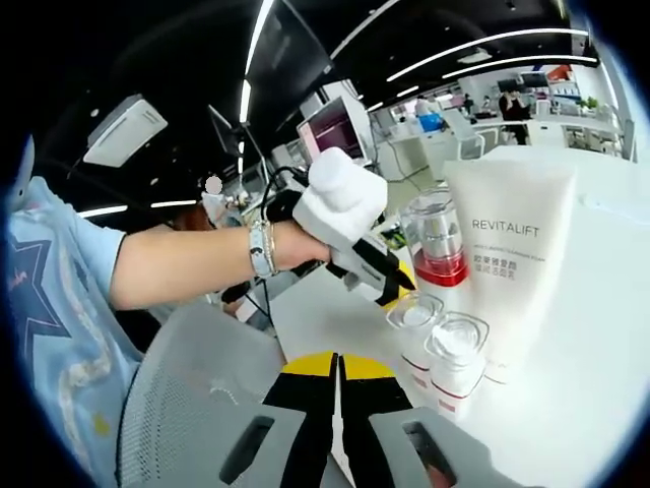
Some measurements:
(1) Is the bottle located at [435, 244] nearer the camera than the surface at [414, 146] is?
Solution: Yes
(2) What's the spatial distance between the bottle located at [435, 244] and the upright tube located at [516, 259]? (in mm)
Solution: 53 millimetres
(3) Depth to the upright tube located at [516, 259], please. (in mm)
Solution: 69 millimetres
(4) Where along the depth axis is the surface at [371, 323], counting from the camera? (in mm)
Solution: 275 millimetres
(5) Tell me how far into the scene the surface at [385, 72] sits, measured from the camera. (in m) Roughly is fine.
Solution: 3.08 metres
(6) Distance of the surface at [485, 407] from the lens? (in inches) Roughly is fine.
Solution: 5 inches
